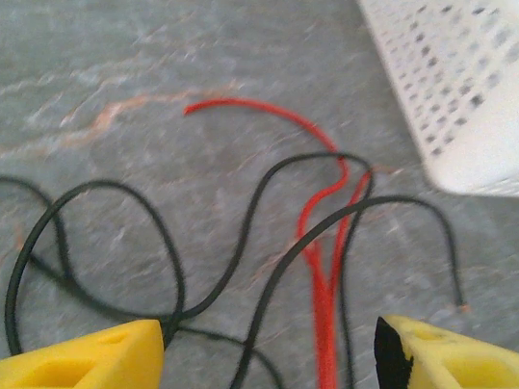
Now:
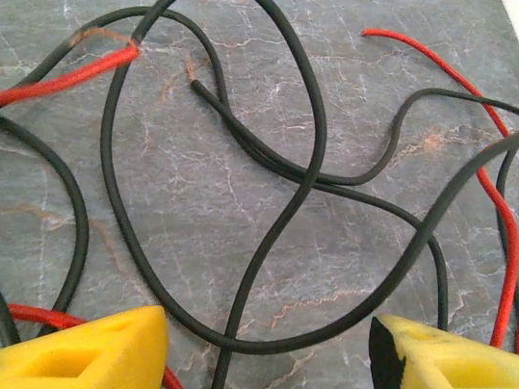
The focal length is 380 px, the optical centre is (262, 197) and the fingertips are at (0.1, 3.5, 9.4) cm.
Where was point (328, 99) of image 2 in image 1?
[179, 231]
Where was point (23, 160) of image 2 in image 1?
out of view
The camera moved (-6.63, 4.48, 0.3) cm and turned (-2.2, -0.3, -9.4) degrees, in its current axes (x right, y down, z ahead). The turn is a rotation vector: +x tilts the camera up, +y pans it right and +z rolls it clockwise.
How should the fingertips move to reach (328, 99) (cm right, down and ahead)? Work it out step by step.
Same point in image 1: (179, 231)
Lens distortion: small
Corrected for the turn = (179, 231) rotated by (2.2, 0.3, 9.4) degrees = (178, 203)
Parallax in x = 178 - 328 = -150 px
Pixels from centre = 178 - 262 = -84 px
Depth = (focal length * move right - pixels from centre * move ahead) / parallax = (380 * (-6.63) - (-84) * 0.3) / (-150) = (-2519.4 - (-25.2)) / (-150) = -2494.2 / (-150) = 16.6 cm
Right of the camera = (x - centre x) * depth / focal length = (328 - 262) * 16.6 / 380 = 2.9 cm
Down from the camera = (y - centre y) * depth / focal length = (99 - 197) * 16.6 / 380 = -4.3 cm
Offset = (right, down, depth) - fingertips = (2.9, -4.3, 16.6) - (0.1, 3.5, 9.4) = (2.8, -7.8, 7.2) cm
If I closed now, would that point be between the fingertips? no
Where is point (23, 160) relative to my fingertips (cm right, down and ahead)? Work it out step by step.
Same point in image 1: out of view, so can't triangulate
Estimated depth ~ 10.7 cm
Right of the camera = (x - centre x) * depth / focal length = (23 - 262) * 10.7 / 380 = -6.7 cm
Down from the camera = (y - centre y) * depth / focal length = (160 - 197) * 10.7 / 380 = -1.0 cm
Offset = (right, down, depth) - fingertips = (-6.7, -1.0, 10.7) - (0.1, 3.5, 9.4) = (-6.8, -4.5, 1.3) cm
If I closed now, would that point be between the fingertips? no
